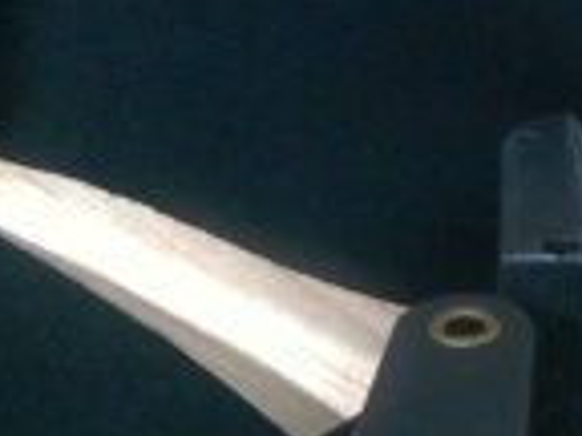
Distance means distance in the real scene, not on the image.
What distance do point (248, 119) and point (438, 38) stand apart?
1.23 inches

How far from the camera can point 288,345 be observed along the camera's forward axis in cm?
13.7

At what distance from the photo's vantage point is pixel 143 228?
14.4 cm

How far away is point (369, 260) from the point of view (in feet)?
0.391

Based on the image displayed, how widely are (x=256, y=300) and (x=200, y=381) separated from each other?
21mm

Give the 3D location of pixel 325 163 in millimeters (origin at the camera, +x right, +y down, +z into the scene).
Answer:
(5, -8, 127)

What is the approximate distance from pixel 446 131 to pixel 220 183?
35mm

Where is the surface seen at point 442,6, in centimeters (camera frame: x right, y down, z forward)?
(2.1, -3.0, 12.2)

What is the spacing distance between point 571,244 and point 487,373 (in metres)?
0.016

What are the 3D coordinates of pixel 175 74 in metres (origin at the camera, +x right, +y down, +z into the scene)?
(-0.017, -0.022, 0.143)

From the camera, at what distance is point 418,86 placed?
123 mm

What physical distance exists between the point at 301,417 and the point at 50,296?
3.8 centimetres

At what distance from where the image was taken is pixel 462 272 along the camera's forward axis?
4.42 inches

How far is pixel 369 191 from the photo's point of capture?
0.401 feet

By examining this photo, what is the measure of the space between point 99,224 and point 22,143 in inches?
0.72

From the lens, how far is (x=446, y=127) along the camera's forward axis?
0.119 metres

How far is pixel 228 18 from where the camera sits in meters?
0.143

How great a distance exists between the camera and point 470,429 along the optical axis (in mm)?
62
